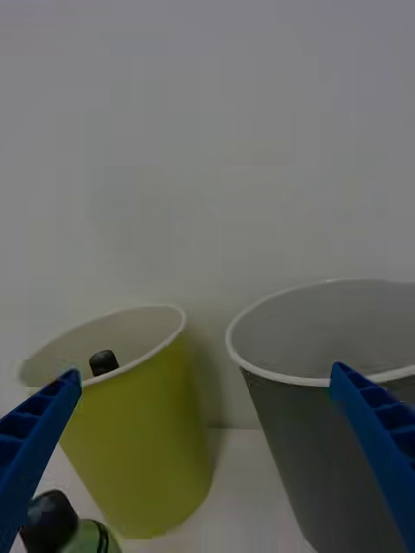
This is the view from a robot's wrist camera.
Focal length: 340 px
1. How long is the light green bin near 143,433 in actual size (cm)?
28.2 cm.
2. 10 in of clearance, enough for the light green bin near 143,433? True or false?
True.
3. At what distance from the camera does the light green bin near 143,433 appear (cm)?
35.0 cm.
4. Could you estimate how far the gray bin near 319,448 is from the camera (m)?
0.257 m.
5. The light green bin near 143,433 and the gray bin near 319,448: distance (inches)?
7.1 in.
